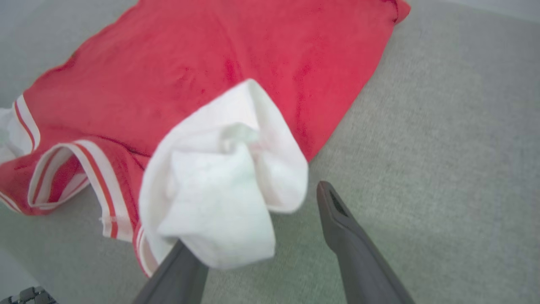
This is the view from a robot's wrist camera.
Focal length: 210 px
nearer to lens (pixel x=138, y=45 / pixel x=77, y=207): Pixel x=77, y=207.
depth difference (pixel x=451, y=36 farther than pixel x=395, y=132): 0.040 m.
pixel x=245, y=20 z-depth: 0.230 m.
depth reading for pixel x=89, y=282: 0.170 m.
pixel x=487, y=239 observed depth: 0.136 m.
measured distance pixel x=77, y=207 to pixel x=245, y=20: 0.253 m.
pixel x=89, y=282 to pixel x=487, y=239 dist: 0.305 m.
